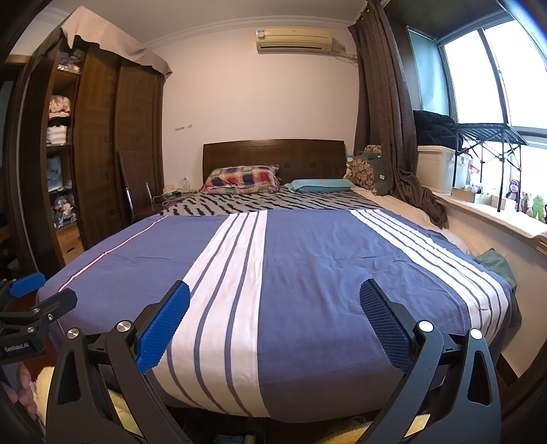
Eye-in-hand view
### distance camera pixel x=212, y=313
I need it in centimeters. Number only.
35.9

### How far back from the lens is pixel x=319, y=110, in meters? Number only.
1.955

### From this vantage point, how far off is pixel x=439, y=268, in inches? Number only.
17.4

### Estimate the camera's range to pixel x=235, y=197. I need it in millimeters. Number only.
1677

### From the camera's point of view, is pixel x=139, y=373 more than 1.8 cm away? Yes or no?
Yes.

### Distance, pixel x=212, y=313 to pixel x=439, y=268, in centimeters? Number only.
58.6

